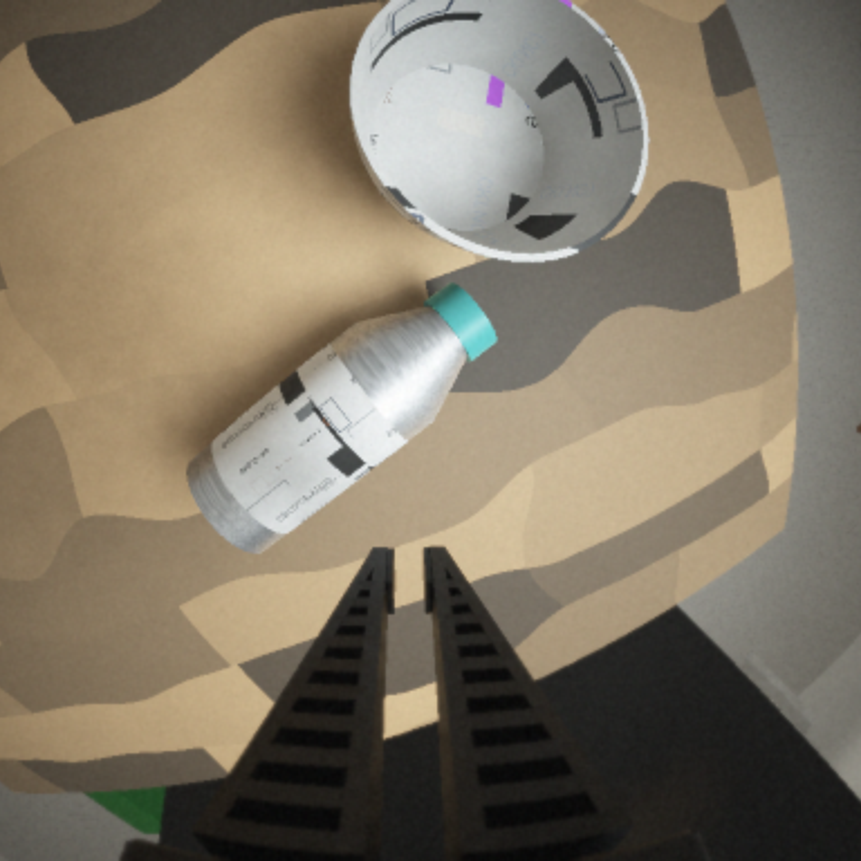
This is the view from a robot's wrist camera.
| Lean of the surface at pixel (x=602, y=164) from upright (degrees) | 10 |
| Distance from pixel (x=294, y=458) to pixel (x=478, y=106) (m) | 0.165 |
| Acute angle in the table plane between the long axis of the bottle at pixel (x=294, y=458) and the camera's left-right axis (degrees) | 35 |
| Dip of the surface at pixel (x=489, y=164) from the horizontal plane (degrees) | 0 |
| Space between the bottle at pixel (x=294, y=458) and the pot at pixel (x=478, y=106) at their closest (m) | 0.015 |
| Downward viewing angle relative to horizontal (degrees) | 66 |
